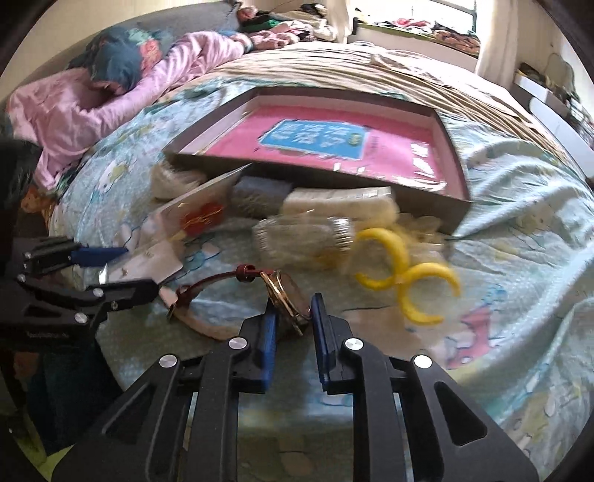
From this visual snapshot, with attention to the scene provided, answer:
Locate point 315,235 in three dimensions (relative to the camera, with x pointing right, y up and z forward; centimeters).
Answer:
(1.2, 0.4, 13.6)

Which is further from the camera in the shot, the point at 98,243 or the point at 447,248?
the point at 98,243

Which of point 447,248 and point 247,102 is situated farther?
point 247,102

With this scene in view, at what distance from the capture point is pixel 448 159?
0.627 ft

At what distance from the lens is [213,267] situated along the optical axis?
0.15 metres

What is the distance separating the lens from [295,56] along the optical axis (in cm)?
75.0

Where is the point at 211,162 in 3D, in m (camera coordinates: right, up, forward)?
(-0.075, 0.073, 0.186)

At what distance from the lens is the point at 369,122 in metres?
0.28

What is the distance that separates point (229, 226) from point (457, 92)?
0.72 m

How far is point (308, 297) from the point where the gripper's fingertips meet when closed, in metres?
0.01

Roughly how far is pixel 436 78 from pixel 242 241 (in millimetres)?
800

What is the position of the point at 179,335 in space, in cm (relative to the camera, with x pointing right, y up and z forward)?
(-7.6, -6.0, 12.6)

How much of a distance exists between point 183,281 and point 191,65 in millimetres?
991

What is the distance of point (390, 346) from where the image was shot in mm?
112

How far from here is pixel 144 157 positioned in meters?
0.28

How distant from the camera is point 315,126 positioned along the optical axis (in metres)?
0.27

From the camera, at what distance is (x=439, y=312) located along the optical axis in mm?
119

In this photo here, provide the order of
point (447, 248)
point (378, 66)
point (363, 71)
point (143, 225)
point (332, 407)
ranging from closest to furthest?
point (332, 407)
point (447, 248)
point (143, 225)
point (363, 71)
point (378, 66)

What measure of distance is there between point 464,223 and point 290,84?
455 mm

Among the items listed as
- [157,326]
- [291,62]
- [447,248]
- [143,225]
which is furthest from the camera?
[291,62]

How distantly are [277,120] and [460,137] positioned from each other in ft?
0.93

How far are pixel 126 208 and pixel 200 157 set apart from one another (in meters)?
0.12

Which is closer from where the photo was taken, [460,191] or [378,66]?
[460,191]

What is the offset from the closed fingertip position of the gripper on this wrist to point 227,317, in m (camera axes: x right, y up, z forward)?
(-0.043, -0.009, 0.003)

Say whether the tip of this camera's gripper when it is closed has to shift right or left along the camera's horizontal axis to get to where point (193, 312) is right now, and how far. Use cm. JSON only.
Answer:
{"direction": "left", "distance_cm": 6.7}

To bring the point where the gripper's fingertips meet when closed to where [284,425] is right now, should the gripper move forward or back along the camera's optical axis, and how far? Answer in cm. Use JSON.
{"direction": "back", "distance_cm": 4.2}

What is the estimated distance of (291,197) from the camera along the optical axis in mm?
150
